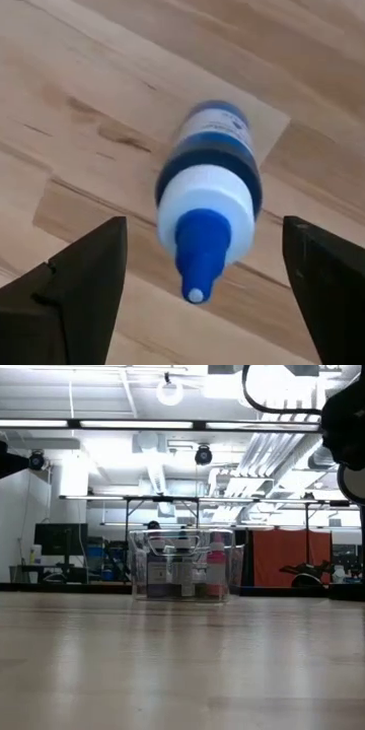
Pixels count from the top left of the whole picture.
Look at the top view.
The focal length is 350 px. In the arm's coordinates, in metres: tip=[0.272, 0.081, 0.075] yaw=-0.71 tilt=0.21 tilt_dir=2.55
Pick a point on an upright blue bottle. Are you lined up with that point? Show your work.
Upright blue bottle: pixel (209, 194)
Spot straight below the gripper: (210, 228)
Error right in the image ~ 0.001 m
Error up in the image ~ 0.016 m
Image right, in the arm's axes = (cos(yaw), sin(yaw)) = (cos(-0.71), sin(-0.71)) = (0.758, -0.652)
Image up, in the arm's axes = (-sin(yaw), cos(yaw)) = (0.652, 0.758)
Move = error right * image right + error up * image up = 0.001 * (0.758, -0.652) + 0.016 * (0.652, 0.758) = (0.011, 0.011) m
Goal = tip + move = (0.272, 0.081) + (0.011, 0.011) = (0.283, 0.092) m
Length of the move = sqrt(0.011**2 + 0.011**2) = 0.016 m
Lined up (within 0.02 m)? 0.016 < 0.02, so yes
